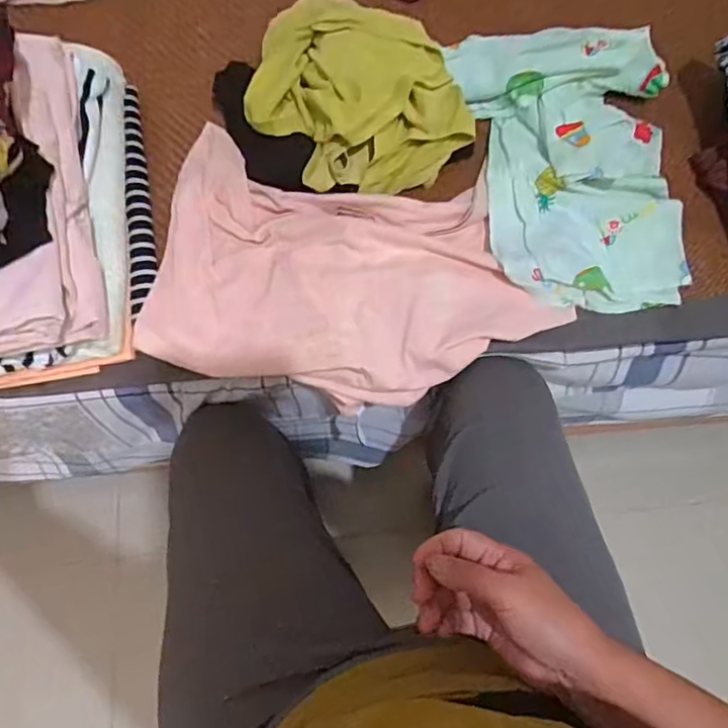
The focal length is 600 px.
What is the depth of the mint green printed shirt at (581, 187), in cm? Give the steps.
Endpoints: (567, 28), (567, 306)
Actual size ≈ 30.8 cm
Size in the image = 306 - 28 = 278 px
Distance from the camera = focal length · actual size / size in the image = 600 · 30.8 / 278 = 66.5 cm
